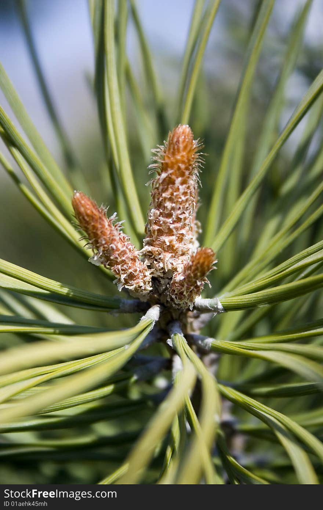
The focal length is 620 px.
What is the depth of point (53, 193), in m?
0.11
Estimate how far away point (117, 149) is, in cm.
11.4
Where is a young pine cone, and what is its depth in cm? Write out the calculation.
Location: (173, 204)
Edges: (162, 276), (182, 125)
Size in pixels = √((182 − 162)² + (276 − 125)²) = 152 px
Actual size ≈ 2.5 cm
Depth = focal length × actual size / size in pixels = 620 × 2.5 / 152 = 10.2 cm
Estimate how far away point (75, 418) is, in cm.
10.8
